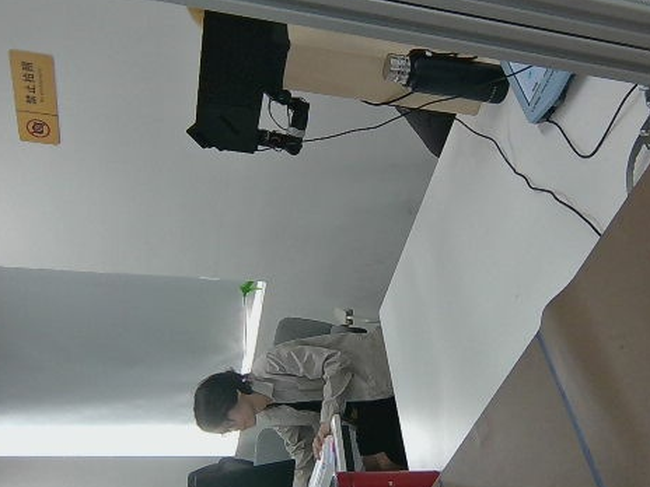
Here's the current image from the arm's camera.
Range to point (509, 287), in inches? 43.5
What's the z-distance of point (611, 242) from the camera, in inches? 26.8
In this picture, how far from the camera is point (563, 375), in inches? 29.4
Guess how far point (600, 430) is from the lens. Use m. 0.676
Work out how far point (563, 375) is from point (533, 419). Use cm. 9.5
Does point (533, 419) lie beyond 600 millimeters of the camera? Yep.
